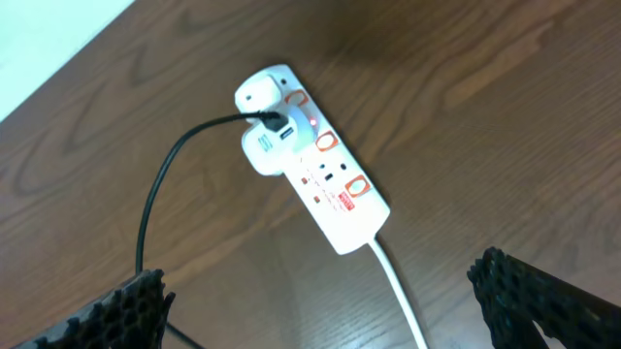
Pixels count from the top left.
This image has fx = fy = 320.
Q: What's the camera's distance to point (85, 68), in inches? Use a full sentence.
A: The distance between the lens and point (85, 68) is 16.5 in.
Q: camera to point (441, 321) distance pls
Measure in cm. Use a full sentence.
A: Point (441, 321) sits 29.7 cm from the camera.
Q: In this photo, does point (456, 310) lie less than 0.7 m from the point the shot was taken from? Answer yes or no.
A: yes
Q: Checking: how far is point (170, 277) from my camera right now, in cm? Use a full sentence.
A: Seen from the camera, point (170, 277) lies at a depth of 37.0 cm.
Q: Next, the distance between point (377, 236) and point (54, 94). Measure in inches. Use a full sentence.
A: The direct distance between point (377, 236) and point (54, 94) works out to 18.4 in.
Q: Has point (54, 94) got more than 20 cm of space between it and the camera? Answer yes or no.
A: yes
